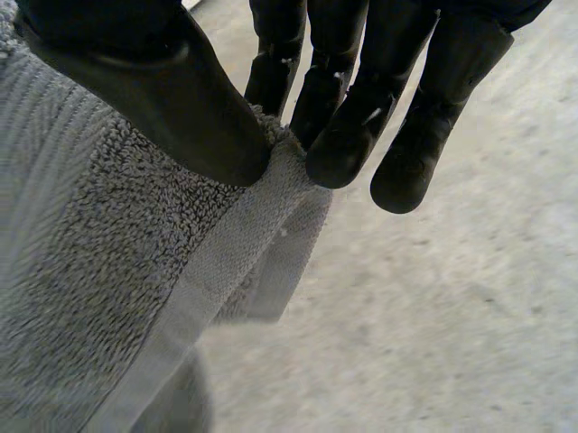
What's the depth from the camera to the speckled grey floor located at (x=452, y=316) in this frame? approx. 0.526 m
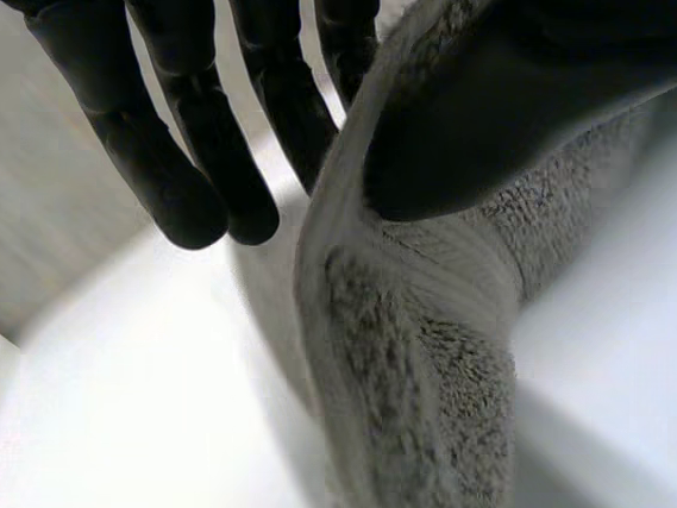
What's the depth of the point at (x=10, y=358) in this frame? approx. 0.561 m
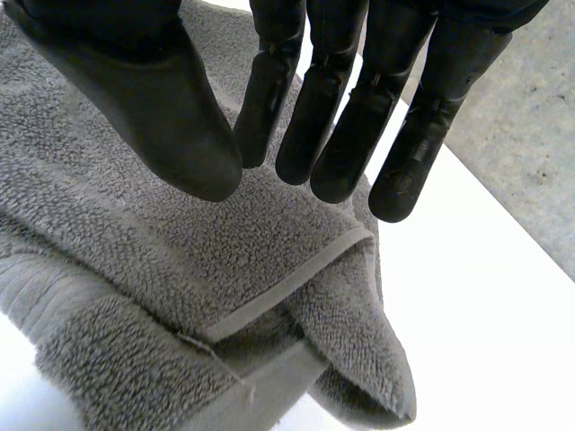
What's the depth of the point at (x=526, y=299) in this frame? approx. 0.410 m
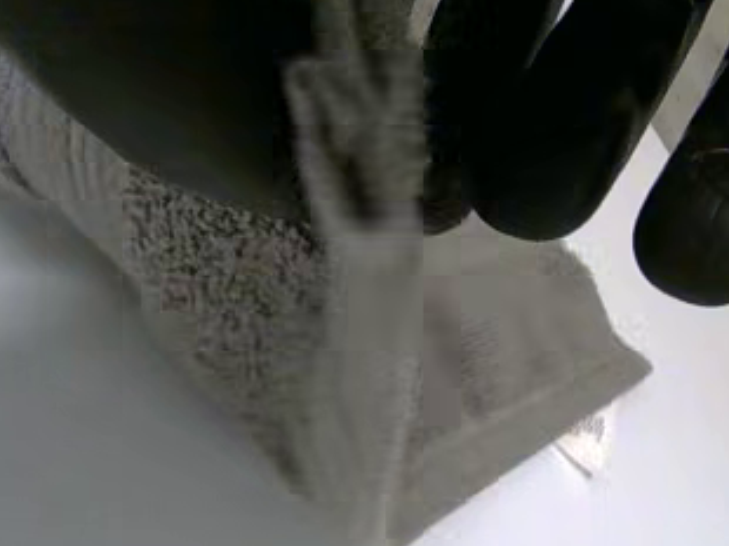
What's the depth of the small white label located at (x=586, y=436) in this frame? approx. 0.367 m
